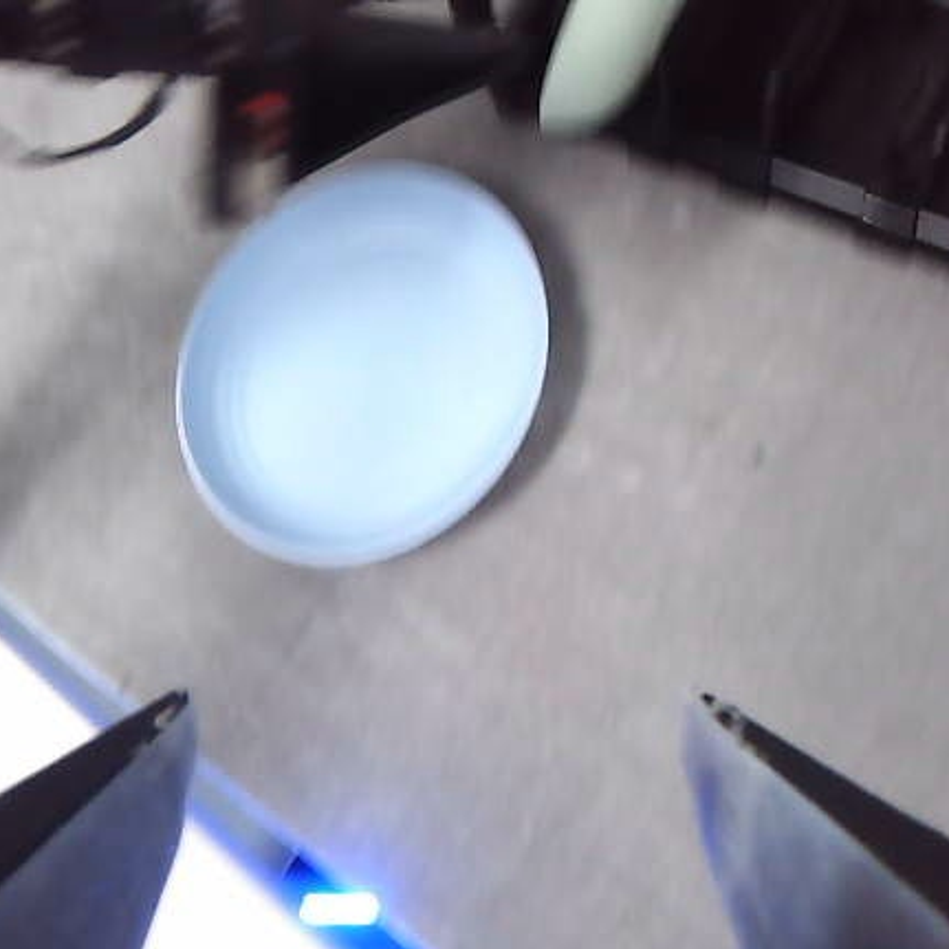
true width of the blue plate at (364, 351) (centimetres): 20.3
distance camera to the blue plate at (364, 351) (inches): 20.1
